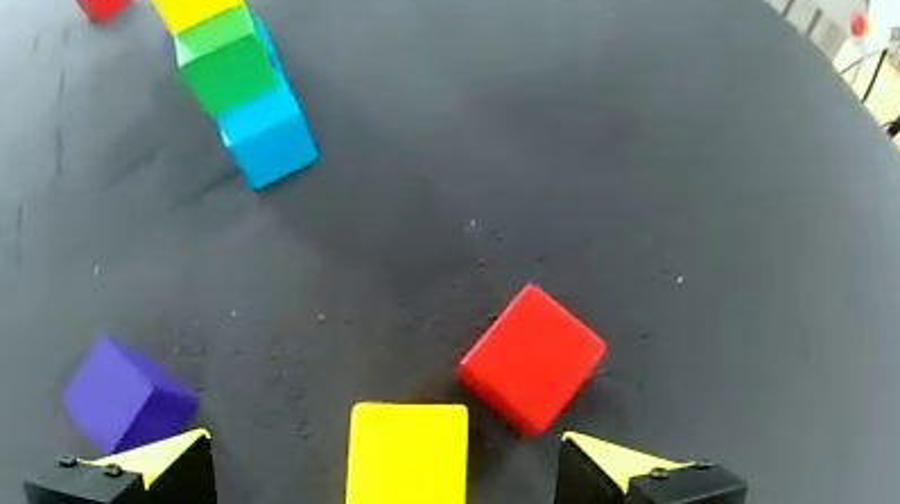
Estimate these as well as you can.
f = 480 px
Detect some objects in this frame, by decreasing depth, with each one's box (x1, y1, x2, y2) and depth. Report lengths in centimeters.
- blue cube: [219, 77, 319, 190], 17.1 cm
- green cube: [176, 5, 278, 120], 14.9 cm
- purple cube: [63, 337, 199, 454], 13.3 cm
- red cube: [459, 285, 606, 438], 12.5 cm

